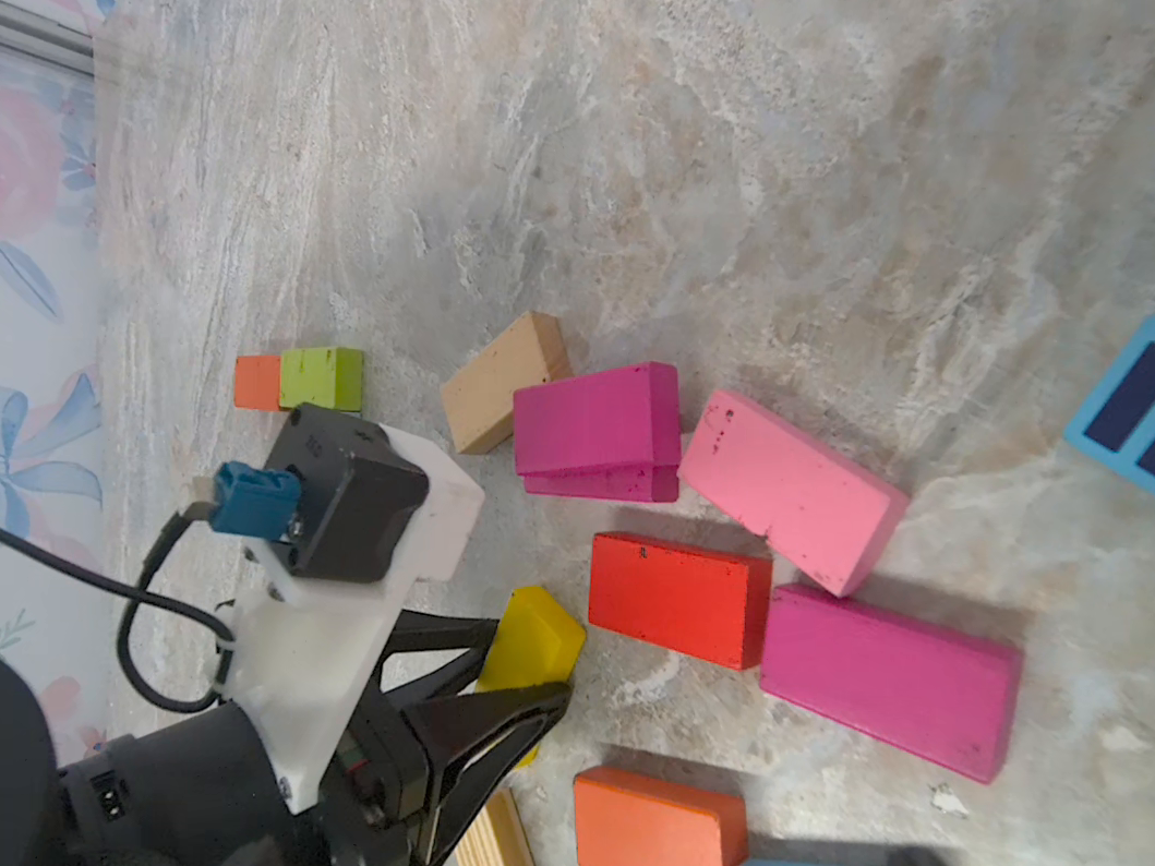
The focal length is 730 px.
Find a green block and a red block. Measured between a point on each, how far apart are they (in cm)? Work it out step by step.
Green block: at (325, 373), depth ≈ 37.4 cm
Red block: at (681, 596), depth ≈ 22.9 cm
Gap across the image ≈ 18.4 cm
Depth gap = 37.4 − 22.9 = 14.5 cm
Straight-line distance = √(gap across the image² + depth gap²) = √(18.4² + 14.5²) = 23.4 cm
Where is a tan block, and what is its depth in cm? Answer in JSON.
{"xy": [528, 359], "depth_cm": 27.6}
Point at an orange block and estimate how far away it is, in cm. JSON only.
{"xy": [659, 837], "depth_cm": 23.4}
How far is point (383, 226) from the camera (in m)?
0.37
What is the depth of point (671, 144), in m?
0.25
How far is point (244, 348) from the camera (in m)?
0.47
